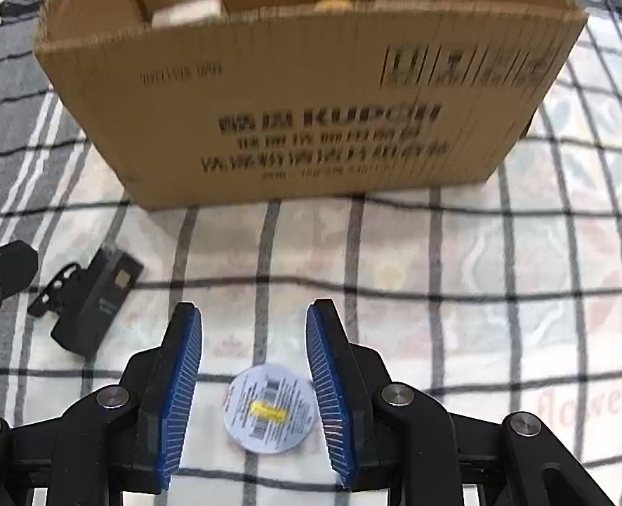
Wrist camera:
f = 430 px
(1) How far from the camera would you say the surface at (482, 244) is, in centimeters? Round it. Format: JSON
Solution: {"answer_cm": 26}
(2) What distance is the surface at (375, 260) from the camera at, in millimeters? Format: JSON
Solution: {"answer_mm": 261}
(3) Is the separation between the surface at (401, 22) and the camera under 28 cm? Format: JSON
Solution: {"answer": true}
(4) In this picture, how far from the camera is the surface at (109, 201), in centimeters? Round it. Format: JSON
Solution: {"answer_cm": 27}
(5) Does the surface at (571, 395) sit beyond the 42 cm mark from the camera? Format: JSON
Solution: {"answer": false}
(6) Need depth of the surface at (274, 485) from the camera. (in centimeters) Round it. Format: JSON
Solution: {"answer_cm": 22}
